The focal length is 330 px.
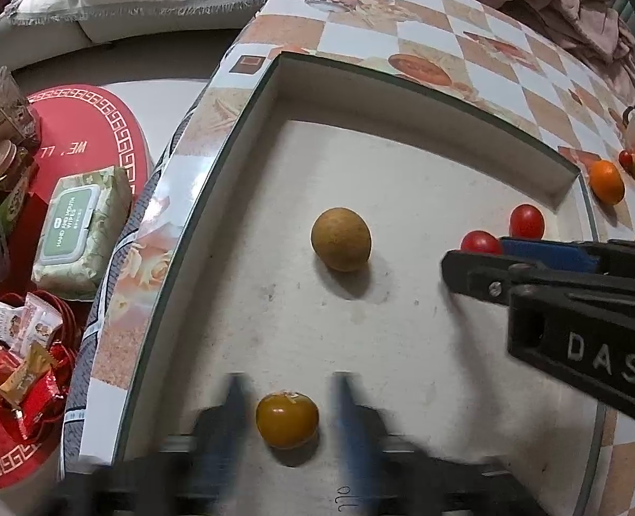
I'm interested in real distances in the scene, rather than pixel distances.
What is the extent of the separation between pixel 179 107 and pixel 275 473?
1.052 m

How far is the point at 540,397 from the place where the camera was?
133mm

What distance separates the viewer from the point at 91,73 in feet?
3.108

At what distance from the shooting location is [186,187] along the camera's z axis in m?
0.158

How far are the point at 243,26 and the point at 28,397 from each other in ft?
3.471

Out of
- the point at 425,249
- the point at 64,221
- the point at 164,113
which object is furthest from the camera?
the point at 164,113

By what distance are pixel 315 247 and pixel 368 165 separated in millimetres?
68

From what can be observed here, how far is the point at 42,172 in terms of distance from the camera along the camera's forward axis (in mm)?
370

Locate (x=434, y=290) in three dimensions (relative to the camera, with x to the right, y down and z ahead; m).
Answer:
(0.055, 0.014, 0.147)

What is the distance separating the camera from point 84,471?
0.054m

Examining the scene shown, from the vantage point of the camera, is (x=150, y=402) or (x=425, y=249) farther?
(x=425, y=249)

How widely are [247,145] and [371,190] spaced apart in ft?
0.218

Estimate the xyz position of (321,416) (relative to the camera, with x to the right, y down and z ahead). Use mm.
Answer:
(2, 63, 119)

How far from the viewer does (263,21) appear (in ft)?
0.763

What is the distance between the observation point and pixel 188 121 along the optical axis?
17.7 centimetres

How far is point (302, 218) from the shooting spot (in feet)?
0.504

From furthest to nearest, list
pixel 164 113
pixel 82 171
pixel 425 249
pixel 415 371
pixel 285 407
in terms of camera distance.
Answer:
pixel 164 113
pixel 82 171
pixel 425 249
pixel 415 371
pixel 285 407

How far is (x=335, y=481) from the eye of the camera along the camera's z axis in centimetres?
10.9

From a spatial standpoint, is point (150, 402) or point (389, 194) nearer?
point (150, 402)

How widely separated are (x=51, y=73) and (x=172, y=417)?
66.74 inches

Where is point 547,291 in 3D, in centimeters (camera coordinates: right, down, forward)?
(5.9, 0.6, 6.8)

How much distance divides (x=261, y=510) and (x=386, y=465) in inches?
2.78

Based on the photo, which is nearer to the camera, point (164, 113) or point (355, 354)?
point (355, 354)
